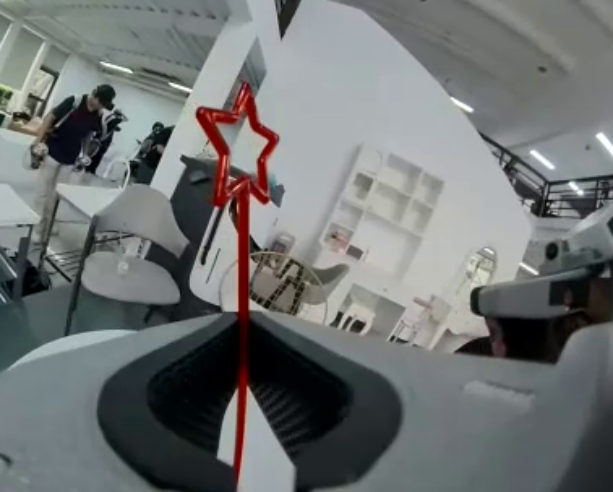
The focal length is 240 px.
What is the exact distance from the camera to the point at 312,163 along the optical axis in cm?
271.9

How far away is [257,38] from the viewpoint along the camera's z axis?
5.982 ft

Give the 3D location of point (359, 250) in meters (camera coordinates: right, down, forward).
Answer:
(0.582, 0.060, 2.804)

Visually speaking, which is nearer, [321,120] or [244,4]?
[244,4]

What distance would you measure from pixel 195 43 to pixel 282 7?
1453mm

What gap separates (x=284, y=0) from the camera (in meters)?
2.28

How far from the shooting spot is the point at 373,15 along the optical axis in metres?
4.41

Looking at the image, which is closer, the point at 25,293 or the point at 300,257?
the point at 25,293

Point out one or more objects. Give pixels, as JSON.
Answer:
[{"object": "star stick", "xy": [242, 268]}]

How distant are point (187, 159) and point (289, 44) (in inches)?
94.15

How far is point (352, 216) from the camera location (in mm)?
2712

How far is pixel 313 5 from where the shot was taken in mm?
2415

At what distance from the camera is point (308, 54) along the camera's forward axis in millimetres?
2517

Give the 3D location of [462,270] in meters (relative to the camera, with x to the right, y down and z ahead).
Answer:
(1.922, 0.352, 2.973)

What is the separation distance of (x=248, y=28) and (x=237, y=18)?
0.493 ft

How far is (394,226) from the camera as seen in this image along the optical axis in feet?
9.23

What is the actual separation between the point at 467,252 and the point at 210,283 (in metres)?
3.04

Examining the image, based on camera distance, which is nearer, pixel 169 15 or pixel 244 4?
pixel 244 4
